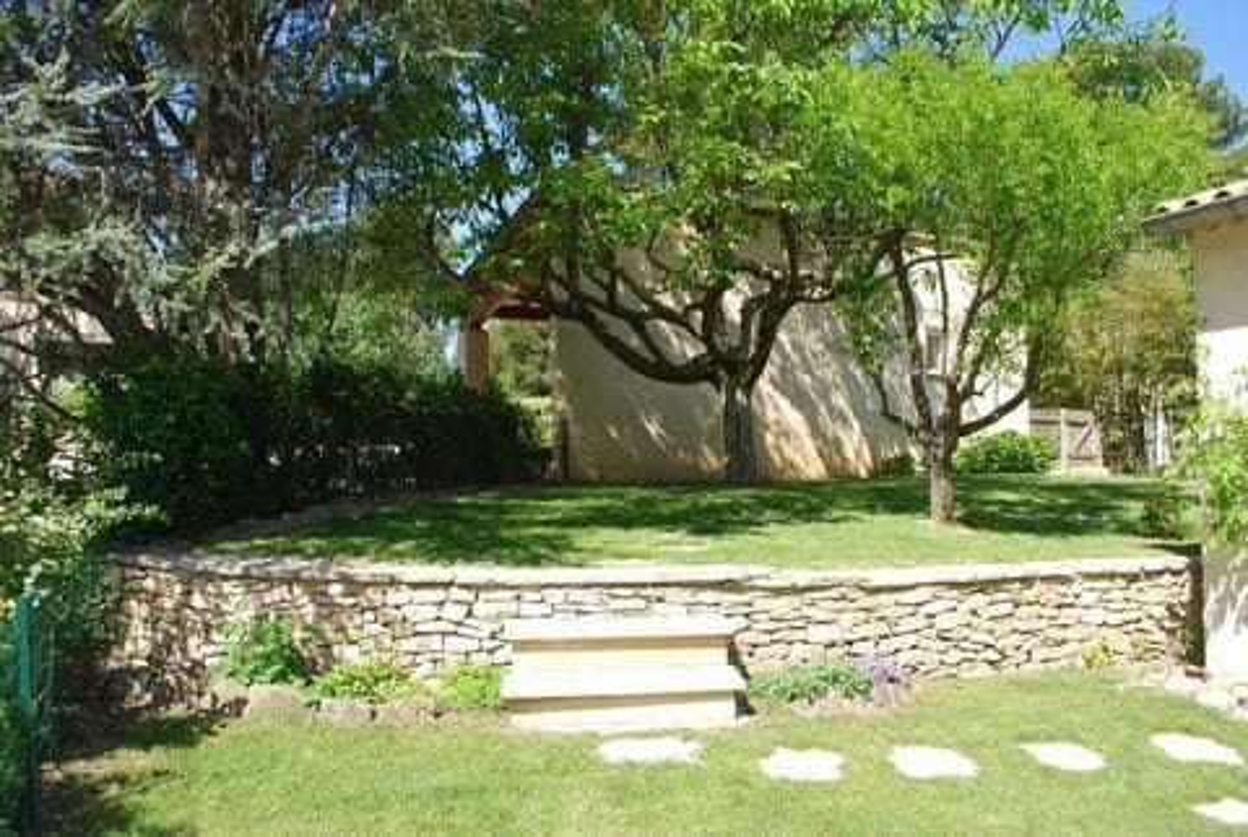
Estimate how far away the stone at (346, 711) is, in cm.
623.0
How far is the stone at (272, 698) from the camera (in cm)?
635.2
